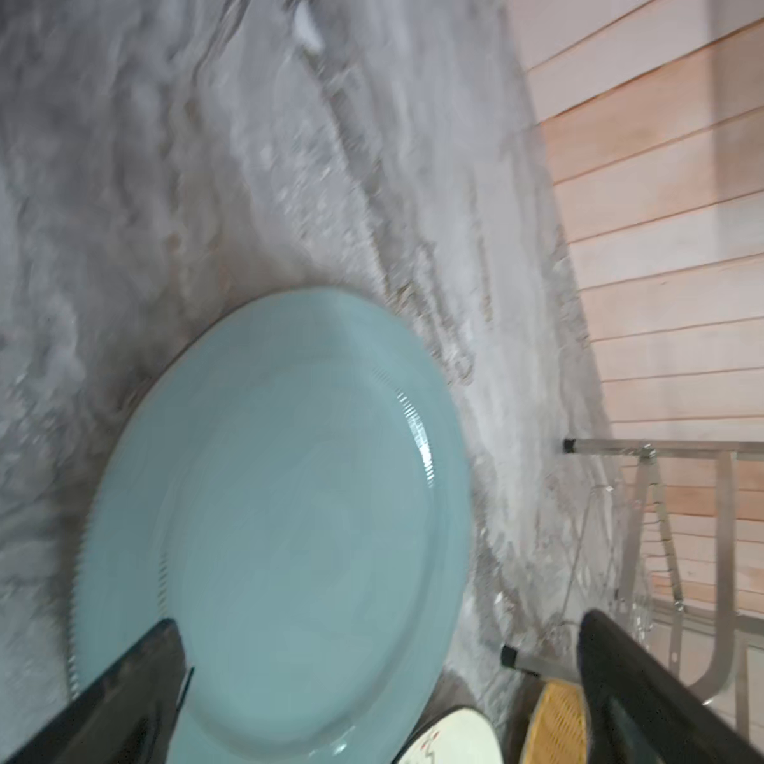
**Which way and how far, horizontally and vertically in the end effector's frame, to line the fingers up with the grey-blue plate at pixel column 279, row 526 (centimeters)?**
The alignment correction needed for the grey-blue plate at pixel column 279, row 526 in the gripper's own frame is 4.4 cm to the left and 5.2 cm down.

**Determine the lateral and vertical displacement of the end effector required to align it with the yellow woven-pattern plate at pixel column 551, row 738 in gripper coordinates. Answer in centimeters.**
The sideways and vertical offset from the gripper's axis to the yellow woven-pattern plate at pixel column 551, row 738 is 16.9 cm to the right and 37.3 cm down.

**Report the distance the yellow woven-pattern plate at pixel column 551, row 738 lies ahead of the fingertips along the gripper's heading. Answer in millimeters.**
Approximately 166 mm.

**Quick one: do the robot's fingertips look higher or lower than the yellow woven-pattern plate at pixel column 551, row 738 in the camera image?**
The robot's fingertips are higher in the camera image.

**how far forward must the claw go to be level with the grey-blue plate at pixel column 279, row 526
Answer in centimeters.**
That'd be 9.0 cm.

